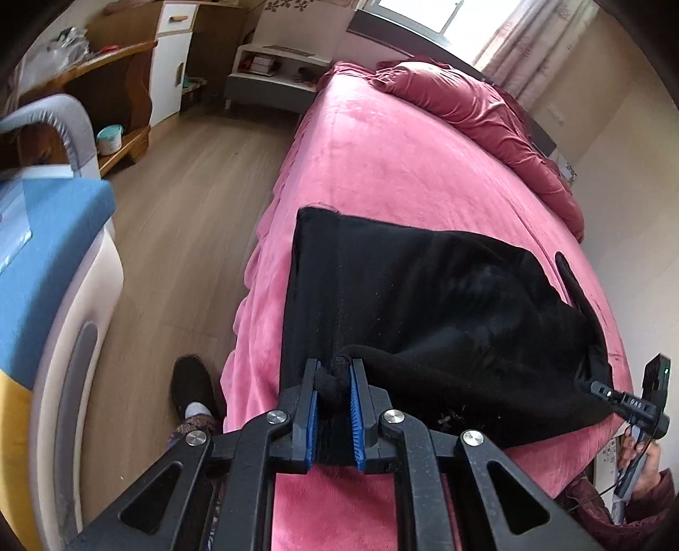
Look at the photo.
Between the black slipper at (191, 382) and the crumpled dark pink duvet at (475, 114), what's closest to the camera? the black slipper
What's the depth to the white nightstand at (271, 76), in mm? ~1097 mm
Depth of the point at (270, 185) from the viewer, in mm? ~973 mm
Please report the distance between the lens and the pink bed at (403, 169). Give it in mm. ~384 mm
